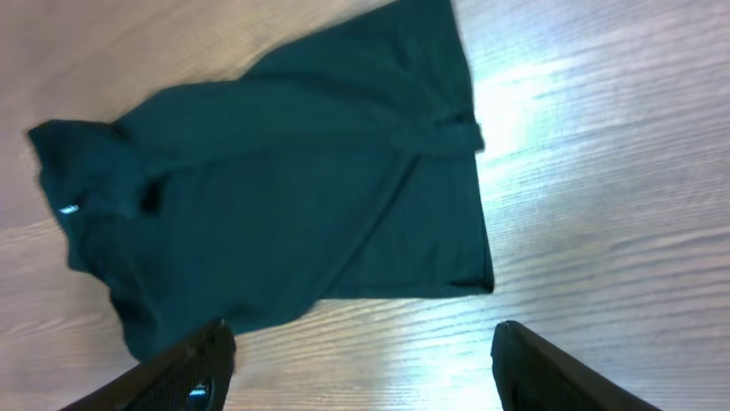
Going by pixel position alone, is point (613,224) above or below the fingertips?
above
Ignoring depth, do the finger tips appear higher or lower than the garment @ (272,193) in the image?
lower
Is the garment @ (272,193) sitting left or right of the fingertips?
left
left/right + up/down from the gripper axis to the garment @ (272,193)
left: 104 millimetres and down: 93 millimetres
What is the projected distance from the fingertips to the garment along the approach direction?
317 millimetres
